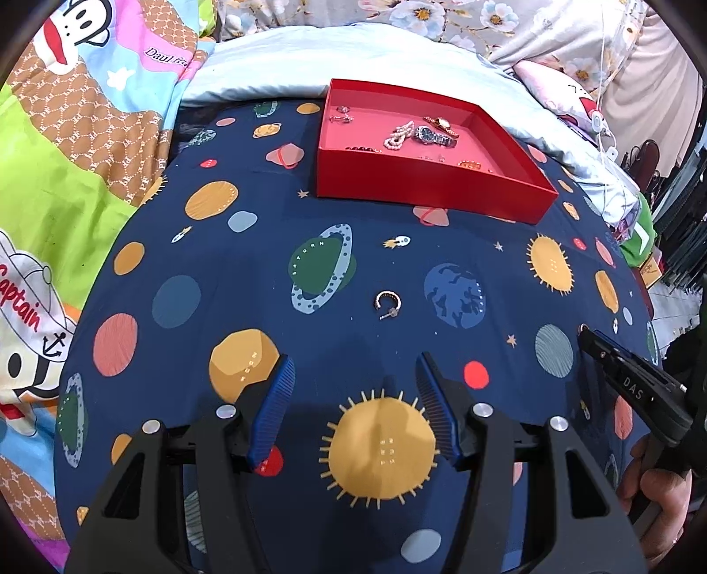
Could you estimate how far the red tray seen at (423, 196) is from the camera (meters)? 0.225 m.
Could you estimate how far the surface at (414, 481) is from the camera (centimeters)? 12.1 cm, roughly.
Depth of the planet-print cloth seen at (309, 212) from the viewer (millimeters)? Roughly 217 mm.
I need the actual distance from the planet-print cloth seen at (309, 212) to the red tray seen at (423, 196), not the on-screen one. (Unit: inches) 4.0 in
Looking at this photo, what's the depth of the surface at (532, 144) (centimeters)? 38.5 cm.
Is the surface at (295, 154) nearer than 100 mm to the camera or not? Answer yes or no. No.
